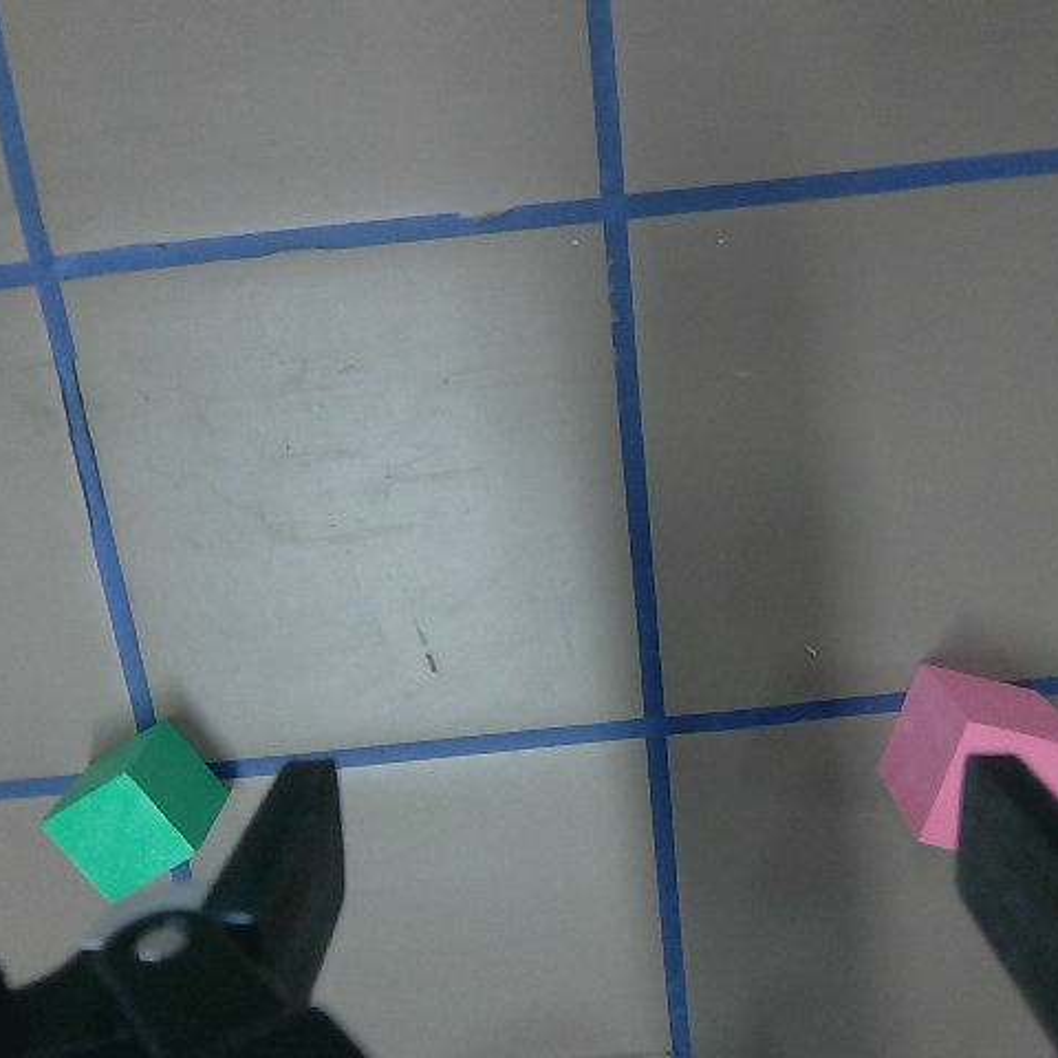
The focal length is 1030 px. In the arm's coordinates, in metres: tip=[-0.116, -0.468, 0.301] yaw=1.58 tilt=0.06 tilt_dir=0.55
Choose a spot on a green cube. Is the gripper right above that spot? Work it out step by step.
Green cube: at (139, 814)
Going straight down, the gripper lands at: (595, 439)
Error right in the picture ≈ -0.198 m
Error up in the picture ≈ -0.149 m
Picture right, in the arm's axes = (cos(yaw), sin(yaw)) = (cos(1.58), sin(1.58)) = (-0.009, 1.000)
Picture up, in the arm's axes = (-sin(yaw), cos(yaw)) = (-1.000, -0.009)
Move = error right × picture right + error up × picture up = -0.198 × (-0.009, 1.000) + (-0.149) × (-1.000, -0.009) = (0.151, -0.197) m
Goal = tip + move = (-0.116, -0.468) + (0.151, -0.197) = (0.035, -0.665) m
Distance to move = √(0.151² + (-0.197)²) = 0.248 m
Lined up (within 0.02 m)? 0.248 ≥ 0.02, so no
